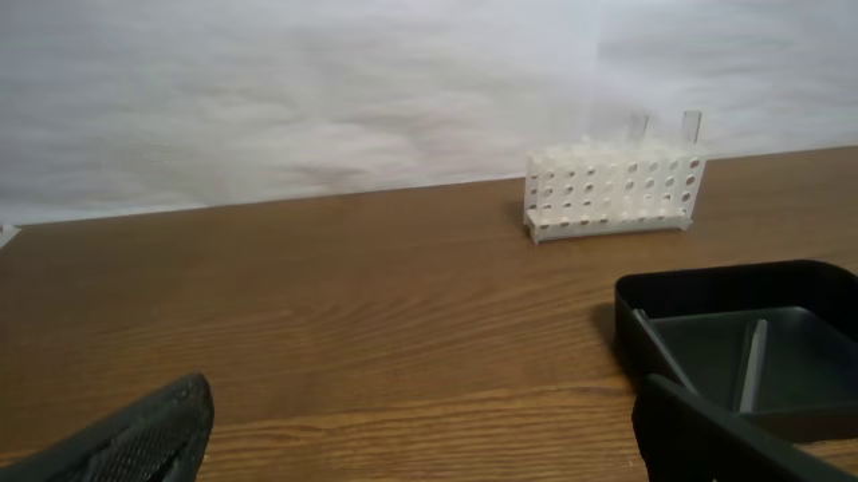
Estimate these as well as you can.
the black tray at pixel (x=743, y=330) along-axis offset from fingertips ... 0.224 m
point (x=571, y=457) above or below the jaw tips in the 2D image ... below
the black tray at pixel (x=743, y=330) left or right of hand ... right
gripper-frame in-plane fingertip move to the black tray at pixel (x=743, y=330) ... 0.247 m right, 0.144 m down
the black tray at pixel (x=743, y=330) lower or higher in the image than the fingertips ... higher
